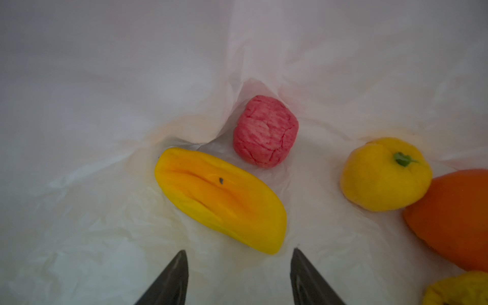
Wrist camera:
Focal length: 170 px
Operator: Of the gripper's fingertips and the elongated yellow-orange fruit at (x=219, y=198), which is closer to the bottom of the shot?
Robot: the gripper's fingertips
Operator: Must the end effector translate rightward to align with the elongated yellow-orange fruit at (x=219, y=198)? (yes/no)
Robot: no
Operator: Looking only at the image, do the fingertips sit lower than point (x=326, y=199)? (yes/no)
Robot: yes
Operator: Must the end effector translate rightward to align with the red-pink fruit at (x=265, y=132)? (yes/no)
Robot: yes
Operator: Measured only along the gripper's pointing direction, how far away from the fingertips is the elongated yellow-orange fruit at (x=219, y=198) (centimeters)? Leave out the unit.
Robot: 5.3
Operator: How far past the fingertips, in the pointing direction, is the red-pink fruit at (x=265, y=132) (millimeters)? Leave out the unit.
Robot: 90
